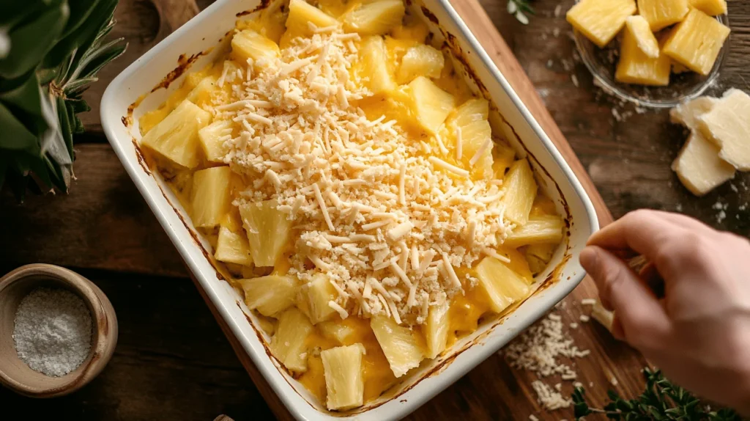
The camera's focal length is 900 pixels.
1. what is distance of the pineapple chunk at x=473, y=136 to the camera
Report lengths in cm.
approx. 58.8 cm
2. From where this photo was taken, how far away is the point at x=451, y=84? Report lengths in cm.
approx. 61.8 cm
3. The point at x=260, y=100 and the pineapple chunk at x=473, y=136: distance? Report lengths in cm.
approx. 14.0 cm
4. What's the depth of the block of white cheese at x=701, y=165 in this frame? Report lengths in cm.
approx. 66.0 cm
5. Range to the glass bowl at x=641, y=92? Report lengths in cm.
approx. 67.7 cm
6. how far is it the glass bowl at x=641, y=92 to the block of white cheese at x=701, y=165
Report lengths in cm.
approx. 7.0 cm
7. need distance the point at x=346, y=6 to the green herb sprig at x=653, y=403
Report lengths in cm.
approx. 33.0 cm
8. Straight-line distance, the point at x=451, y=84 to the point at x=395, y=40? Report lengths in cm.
approx. 4.9 cm
